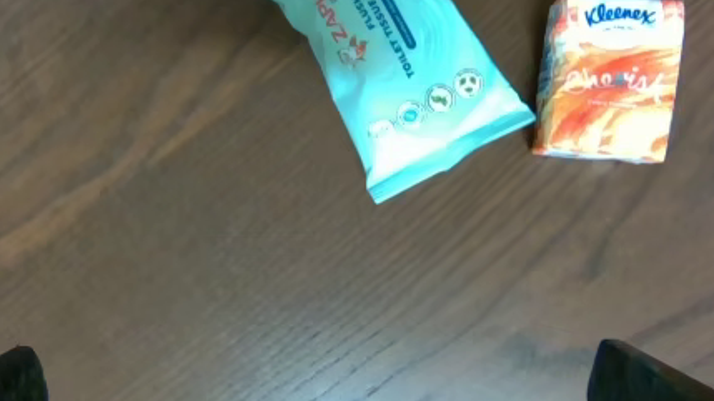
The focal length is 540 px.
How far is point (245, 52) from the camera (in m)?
0.286
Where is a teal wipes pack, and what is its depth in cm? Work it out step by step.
Position in the image: (425, 99)
Edge pixels: (328, 80), (457, 8)
Span in pixels = √((457 - 328)² + (80 - 8)²) = 148 px
Real span ≈ 6.9 cm
Distance from the camera = focal length · real span / span in pixels = 540 · 6.9 / 148 = 25.2 cm
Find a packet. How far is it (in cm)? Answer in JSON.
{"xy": [614, 34], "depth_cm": 23.9}
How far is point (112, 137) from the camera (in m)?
0.292
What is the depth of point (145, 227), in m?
0.289
